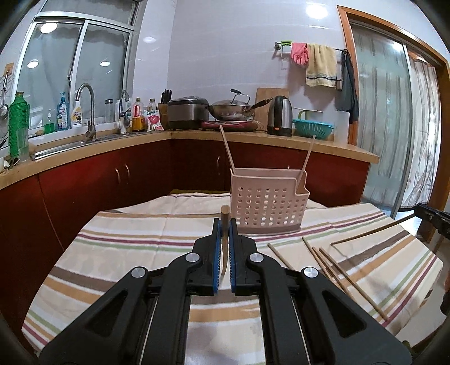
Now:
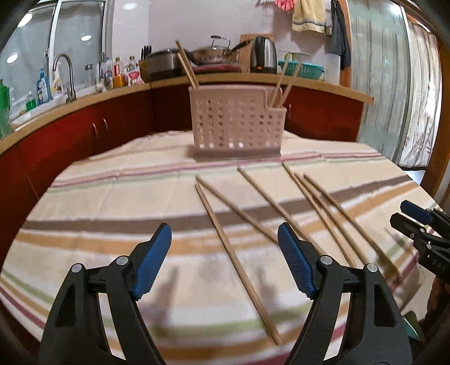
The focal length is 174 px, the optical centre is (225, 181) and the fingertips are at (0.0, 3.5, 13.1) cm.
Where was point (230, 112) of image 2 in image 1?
[266, 198]
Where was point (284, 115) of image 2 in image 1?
[307, 197]
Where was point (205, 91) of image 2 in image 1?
[246, 179]
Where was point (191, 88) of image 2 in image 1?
[232, 173]
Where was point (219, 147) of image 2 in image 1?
[253, 225]
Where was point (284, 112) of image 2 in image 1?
[307, 195]
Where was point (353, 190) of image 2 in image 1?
[357, 257]
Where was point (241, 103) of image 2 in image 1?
[275, 191]
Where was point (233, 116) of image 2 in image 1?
[267, 202]
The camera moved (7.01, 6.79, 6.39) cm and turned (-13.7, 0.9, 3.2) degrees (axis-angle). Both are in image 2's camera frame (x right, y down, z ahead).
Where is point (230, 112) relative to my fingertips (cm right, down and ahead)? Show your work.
Same point in image 1: (266, 198)
Lens distortion: too large to triangulate
Estimated depth ≈ 29.3 cm
Right of the camera ≈ 1.0 cm
Down from the camera ≈ -12.3 cm
Offset = (right, down, depth) − fingertips = (1.0, -12.3, 29.3) − (0.0, 3.5, 13.1) = (1.0, -15.8, 16.2) cm
If I closed now, would that point be between the fingertips? no
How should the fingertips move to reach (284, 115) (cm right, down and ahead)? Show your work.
Same point in image 1: (307, 197)
Lens distortion: too large to triangulate
Estimated depth ≈ 31.0 cm
Right of the camera ≈ 11.7 cm
Down from the camera ≈ -13.0 cm
Offset = (right, down, depth) − fingertips = (11.7, -13.0, 31.0) − (0.0, 3.5, 13.1) = (11.7, -16.5, 17.9) cm
If I closed now, would that point be between the fingertips? no
